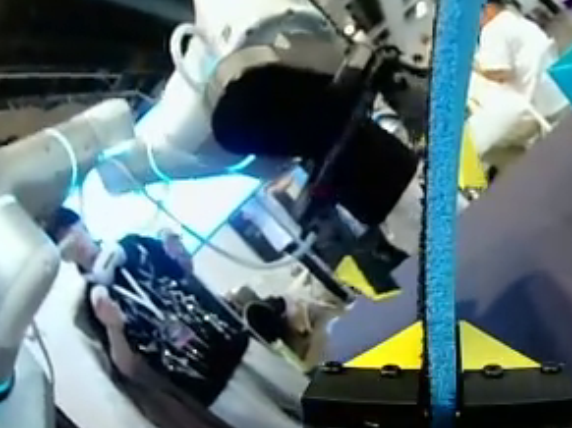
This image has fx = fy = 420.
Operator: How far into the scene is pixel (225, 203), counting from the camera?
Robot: About 6.3 feet from the camera.
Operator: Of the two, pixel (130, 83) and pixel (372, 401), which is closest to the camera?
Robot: I'd say pixel (372, 401).
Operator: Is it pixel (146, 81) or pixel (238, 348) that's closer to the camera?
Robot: That's pixel (238, 348).
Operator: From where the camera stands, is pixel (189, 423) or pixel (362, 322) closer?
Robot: Pixel (362, 322) is nearer.
